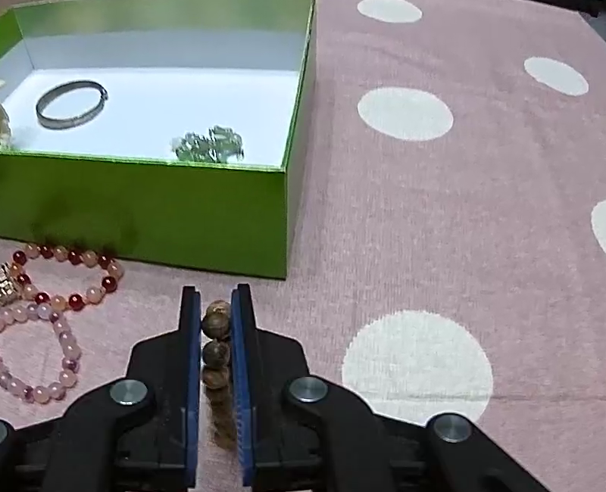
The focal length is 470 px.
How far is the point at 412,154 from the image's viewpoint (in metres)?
0.301

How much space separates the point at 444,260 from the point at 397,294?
36 mm

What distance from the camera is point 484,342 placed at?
21.6 cm

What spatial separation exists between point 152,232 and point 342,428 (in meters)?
0.170

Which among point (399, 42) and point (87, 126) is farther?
point (399, 42)

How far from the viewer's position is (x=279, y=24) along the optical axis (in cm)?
32.6

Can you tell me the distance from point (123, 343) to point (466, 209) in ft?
0.674

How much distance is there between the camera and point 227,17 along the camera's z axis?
32.3 cm

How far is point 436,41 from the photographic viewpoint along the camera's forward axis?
410 millimetres

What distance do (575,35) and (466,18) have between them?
14.7 cm

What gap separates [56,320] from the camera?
0.207 metres

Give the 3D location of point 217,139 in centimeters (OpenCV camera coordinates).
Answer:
(-5.5, -6.8, 29.1)

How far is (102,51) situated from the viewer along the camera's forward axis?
351 millimetres

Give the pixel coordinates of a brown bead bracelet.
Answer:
(215, 359)

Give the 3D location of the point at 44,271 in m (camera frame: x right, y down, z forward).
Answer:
(-0.142, 0.018, 0.231)

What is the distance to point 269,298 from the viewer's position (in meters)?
0.230

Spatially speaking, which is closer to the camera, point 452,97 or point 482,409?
point 482,409
